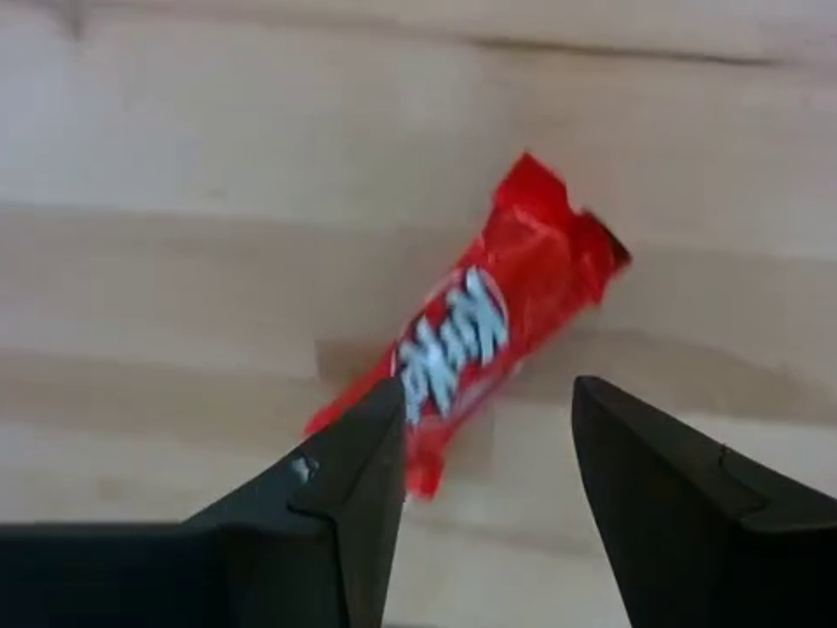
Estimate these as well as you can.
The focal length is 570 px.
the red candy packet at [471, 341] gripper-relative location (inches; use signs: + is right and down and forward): -0.2, -0.1, 0.9
